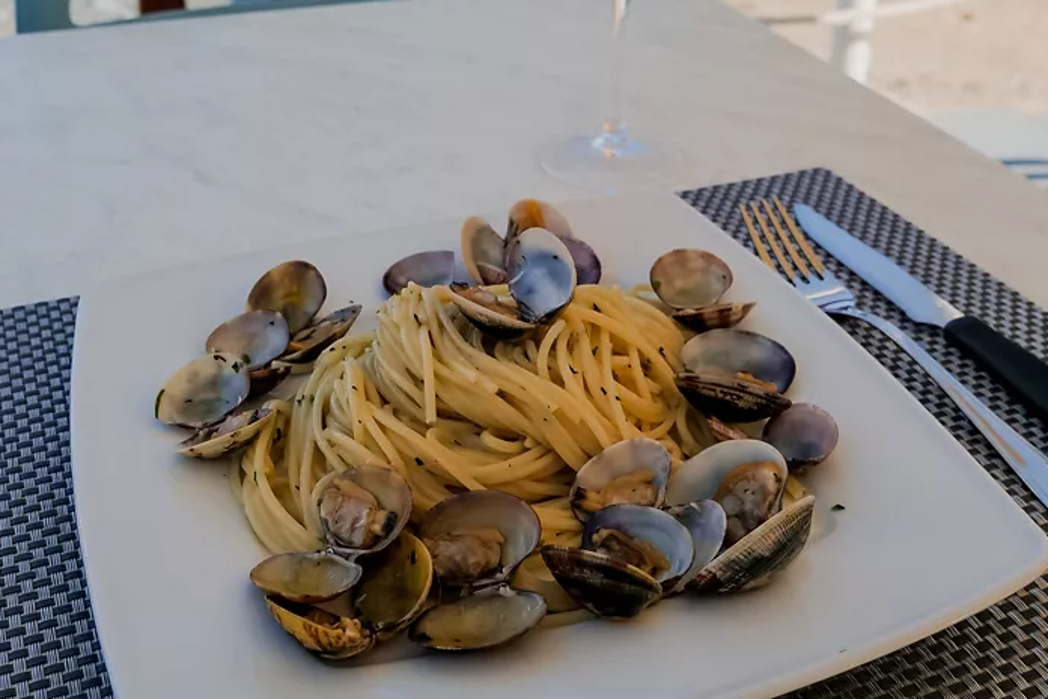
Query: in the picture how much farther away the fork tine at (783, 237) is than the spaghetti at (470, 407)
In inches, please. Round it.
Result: 5 inches.
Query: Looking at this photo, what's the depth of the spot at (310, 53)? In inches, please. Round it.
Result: 33 inches.
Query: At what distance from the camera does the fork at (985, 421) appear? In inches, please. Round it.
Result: 22 inches.
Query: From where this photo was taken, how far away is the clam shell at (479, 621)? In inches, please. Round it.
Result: 18 inches.
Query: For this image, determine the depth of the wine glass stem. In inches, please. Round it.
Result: 29 inches.
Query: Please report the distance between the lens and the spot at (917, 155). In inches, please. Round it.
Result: 30 inches.
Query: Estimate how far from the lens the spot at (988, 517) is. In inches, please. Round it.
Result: 19 inches.
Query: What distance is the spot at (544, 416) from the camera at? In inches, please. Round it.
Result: 21 inches.
